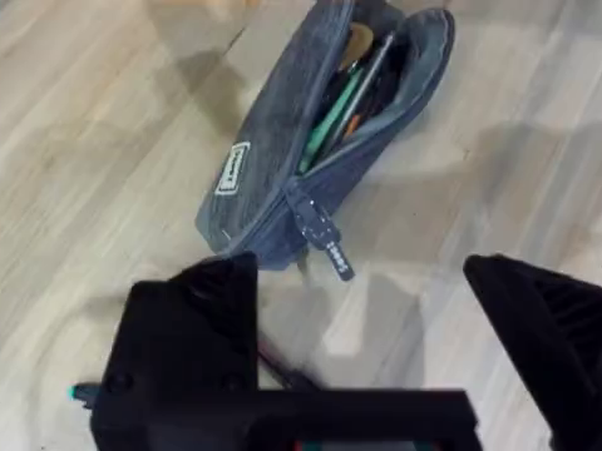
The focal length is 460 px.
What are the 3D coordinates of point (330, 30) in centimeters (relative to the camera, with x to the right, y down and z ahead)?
(1.8, -12.3, 29.2)

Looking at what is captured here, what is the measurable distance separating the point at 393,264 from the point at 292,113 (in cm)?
14.5

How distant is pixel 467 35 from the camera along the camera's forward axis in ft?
1.357

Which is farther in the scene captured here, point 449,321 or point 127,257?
point 449,321

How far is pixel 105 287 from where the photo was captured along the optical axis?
1.011 ft

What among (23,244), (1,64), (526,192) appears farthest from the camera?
(526,192)

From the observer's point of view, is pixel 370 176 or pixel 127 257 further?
pixel 370 176

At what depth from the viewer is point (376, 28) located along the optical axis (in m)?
0.363

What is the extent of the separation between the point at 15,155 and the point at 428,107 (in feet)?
1.065

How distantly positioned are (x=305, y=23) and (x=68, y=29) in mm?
190

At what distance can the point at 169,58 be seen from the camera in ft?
1.174

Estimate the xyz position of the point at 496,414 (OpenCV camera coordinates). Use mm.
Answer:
(139, 135, 339)

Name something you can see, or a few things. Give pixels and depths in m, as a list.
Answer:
- thin dark pen (285, 371): 0.316 m

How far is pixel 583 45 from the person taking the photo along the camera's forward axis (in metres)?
0.433

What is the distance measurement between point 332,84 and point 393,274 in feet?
0.490

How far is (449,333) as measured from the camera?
0.347 metres

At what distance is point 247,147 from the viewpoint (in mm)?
299

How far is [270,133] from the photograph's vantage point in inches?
11.12
